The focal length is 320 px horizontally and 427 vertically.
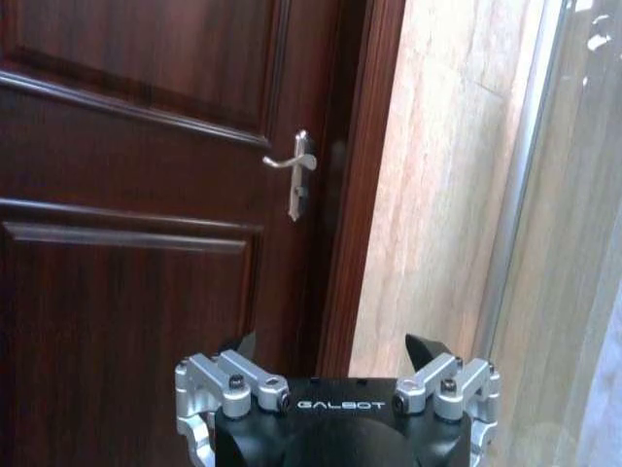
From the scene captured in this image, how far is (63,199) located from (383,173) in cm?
58.8

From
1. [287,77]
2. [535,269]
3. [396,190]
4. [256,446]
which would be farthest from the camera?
[535,269]

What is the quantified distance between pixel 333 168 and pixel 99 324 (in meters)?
0.499

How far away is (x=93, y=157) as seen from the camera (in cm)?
52.0

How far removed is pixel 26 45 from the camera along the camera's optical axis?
458mm

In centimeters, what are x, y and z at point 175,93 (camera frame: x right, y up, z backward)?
(-24.7, 19.0, -56.0)

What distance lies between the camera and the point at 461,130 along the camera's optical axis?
0.784 meters

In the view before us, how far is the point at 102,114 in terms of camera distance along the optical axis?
514 mm

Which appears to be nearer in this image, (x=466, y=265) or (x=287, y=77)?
(x=287, y=77)

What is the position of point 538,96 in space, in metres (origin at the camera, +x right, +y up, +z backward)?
(0.617, 0.289, -0.865)

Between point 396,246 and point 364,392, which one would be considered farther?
point 396,246

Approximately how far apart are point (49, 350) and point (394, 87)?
29.23 inches

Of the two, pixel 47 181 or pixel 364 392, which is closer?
pixel 364 392

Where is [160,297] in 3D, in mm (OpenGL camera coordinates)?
(-298, -87, -612)

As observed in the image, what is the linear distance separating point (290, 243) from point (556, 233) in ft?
2.275

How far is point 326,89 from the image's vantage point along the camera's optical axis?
0.696m

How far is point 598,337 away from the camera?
0.735m

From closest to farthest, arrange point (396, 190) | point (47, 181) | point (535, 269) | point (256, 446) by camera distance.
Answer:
1. point (256, 446)
2. point (47, 181)
3. point (396, 190)
4. point (535, 269)

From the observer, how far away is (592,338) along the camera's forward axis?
745 mm

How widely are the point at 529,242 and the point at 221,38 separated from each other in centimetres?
87.4

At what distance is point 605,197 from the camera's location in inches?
29.20

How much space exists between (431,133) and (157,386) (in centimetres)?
72.5

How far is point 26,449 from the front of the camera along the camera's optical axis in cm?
55.7
